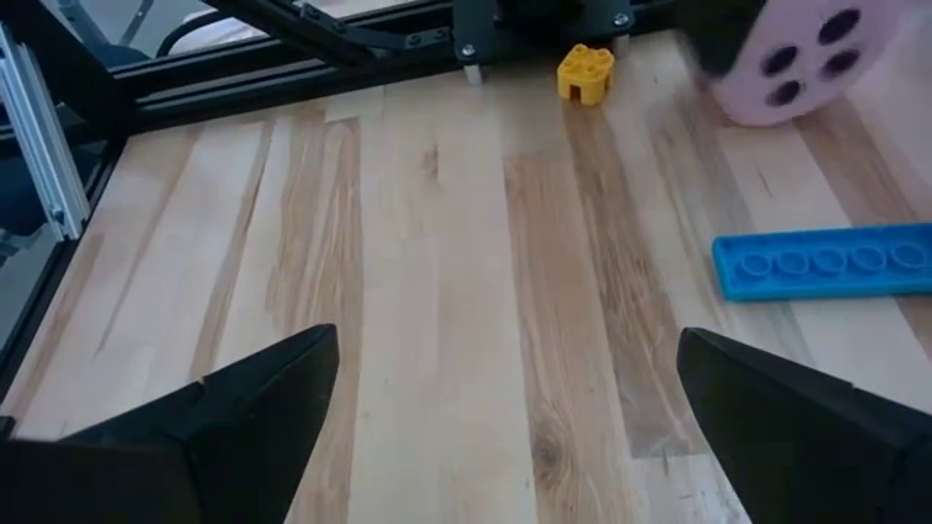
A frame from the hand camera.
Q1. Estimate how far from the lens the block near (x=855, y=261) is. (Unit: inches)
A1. 8.7

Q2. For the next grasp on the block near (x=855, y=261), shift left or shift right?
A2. right

